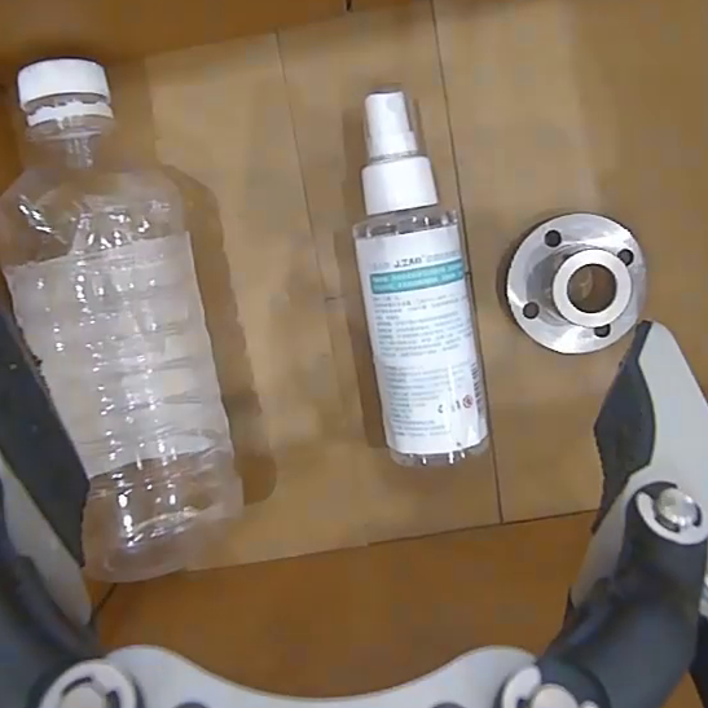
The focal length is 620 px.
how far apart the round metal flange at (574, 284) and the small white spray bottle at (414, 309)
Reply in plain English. It's about 72mm.
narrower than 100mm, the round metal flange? yes
